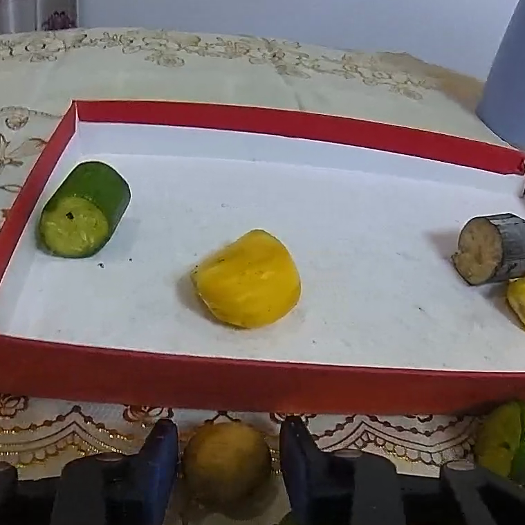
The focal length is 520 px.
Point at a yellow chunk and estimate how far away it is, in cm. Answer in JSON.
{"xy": [250, 283], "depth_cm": 19.5}
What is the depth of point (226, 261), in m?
0.203
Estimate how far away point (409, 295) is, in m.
0.237
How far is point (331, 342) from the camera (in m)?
0.209
